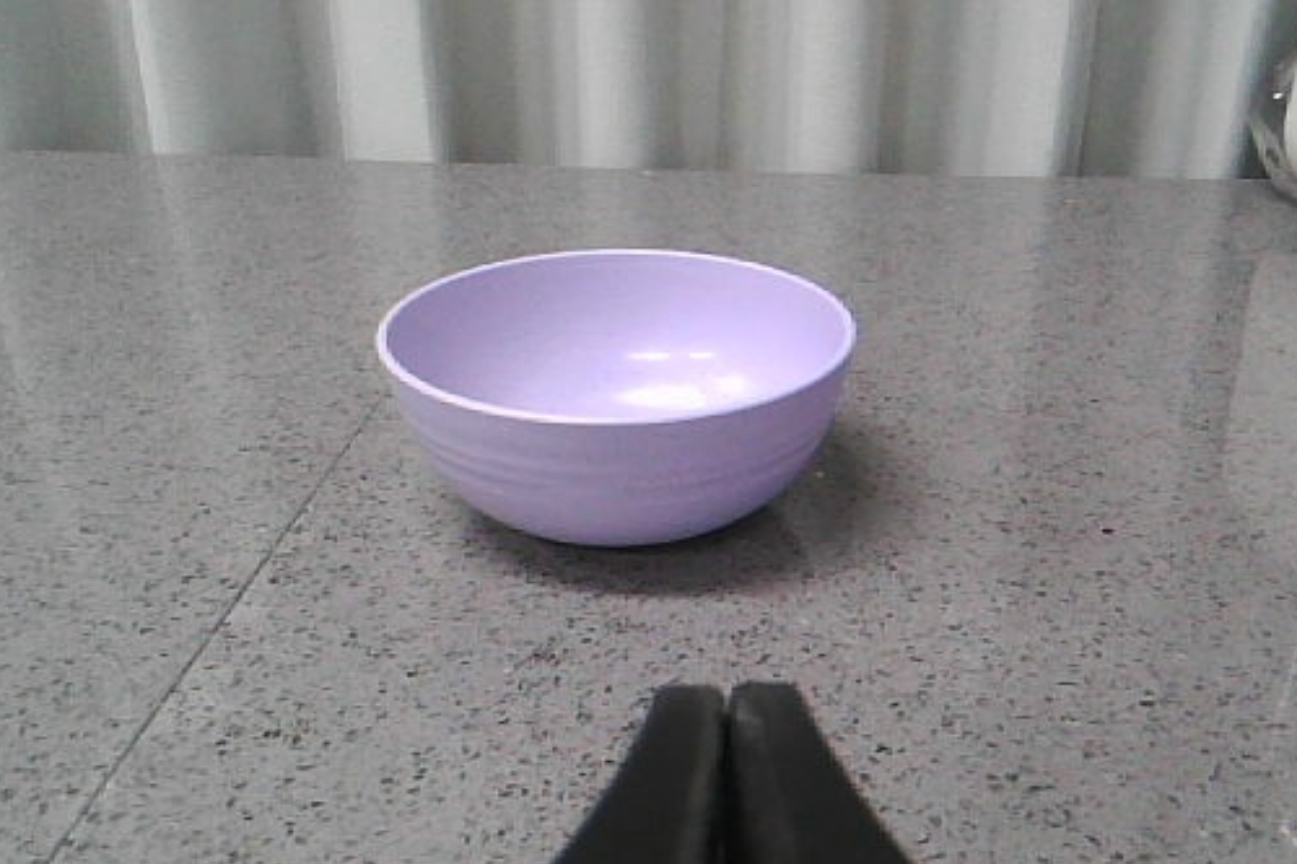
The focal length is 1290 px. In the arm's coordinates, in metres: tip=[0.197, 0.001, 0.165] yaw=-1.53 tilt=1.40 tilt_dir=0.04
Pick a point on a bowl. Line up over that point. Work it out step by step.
Bowl: pixel (613, 390)
Where the gripper would land: below the picture
Error right in the picture ≈ -0.033 m
Error up in the picture ≈ 0.288 m
Picture right, in the arm's axes = (cos(yaw), sin(yaw)) = (cos(-1.53), sin(-1.53)) = (0.041, -0.999)
Picture up, in the arm's axes = (-sin(yaw), cos(yaw)) = (0.999, 0.041)
Move = error right * picture right + error up * picture up = -0.033 * (0.041, -0.999) + 0.288 * (0.999, 0.041) = (0.286, 0.045) m
New position = tip + move = (0.197, 0.001) + (0.286, 0.045) = (0.483, 0.046) m
Distance to move = sqrt(0.286^2 + 0.045^2) = 0.290 m
Lined up already (within 0.02 m)? 0.290 >= 0.02, so no
